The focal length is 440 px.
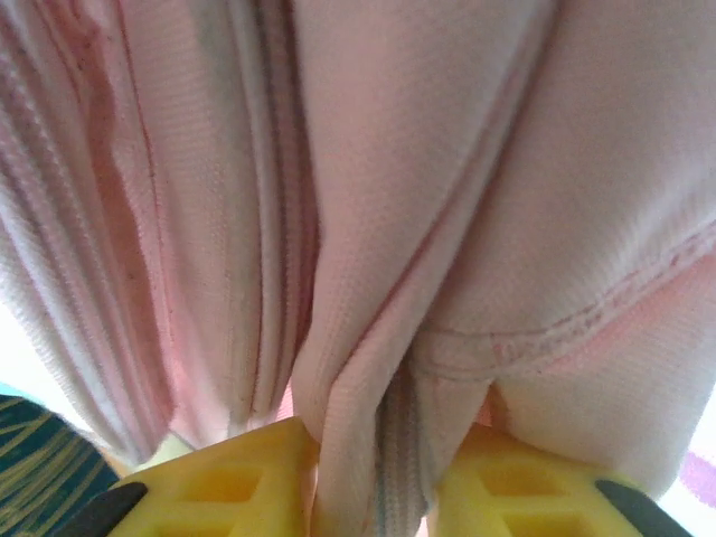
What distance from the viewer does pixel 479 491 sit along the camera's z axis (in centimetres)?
6.1

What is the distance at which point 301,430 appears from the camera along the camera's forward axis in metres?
0.08

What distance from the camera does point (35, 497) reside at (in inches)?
22.31

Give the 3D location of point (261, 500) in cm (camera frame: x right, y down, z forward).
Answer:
(-1.3, 3.1, 5.9)

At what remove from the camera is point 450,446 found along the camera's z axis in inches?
2.84

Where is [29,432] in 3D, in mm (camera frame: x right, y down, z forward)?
(-445, 216, 594)

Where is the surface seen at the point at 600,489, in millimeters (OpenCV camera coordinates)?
(33, 30, 60)

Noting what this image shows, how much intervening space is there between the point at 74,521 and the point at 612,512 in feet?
0.22

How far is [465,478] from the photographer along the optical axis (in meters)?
0.06

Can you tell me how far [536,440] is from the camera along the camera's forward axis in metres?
0.07

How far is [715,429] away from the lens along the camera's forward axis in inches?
5.39

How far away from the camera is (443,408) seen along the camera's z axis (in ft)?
0.24

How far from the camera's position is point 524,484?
0.07 meters

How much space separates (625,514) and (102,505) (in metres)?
0.07

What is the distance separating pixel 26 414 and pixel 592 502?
747 mm
